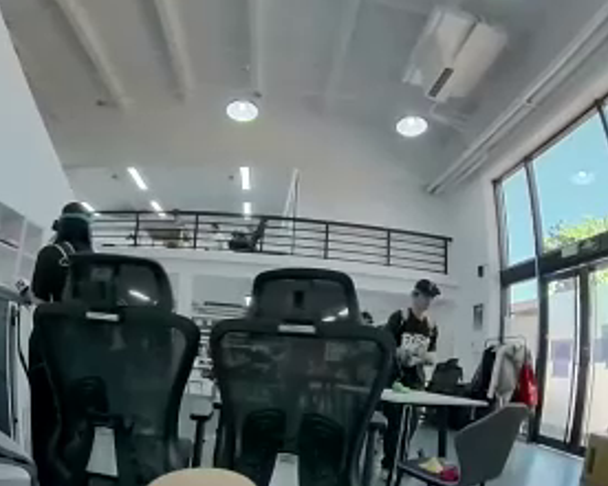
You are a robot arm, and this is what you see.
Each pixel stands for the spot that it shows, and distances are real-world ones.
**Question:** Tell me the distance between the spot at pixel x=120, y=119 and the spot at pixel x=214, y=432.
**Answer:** 6.09 m

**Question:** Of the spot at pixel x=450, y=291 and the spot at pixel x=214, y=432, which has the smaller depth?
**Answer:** The spot at pixel x=214, y=432

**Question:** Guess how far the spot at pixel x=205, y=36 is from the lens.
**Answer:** 4.73 m

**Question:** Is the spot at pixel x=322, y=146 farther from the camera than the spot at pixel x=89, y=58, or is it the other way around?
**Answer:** The spot at pixel x=322, y=146

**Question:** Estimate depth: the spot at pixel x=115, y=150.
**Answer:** 5.42 m

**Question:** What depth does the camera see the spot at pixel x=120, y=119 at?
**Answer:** 5.49 m

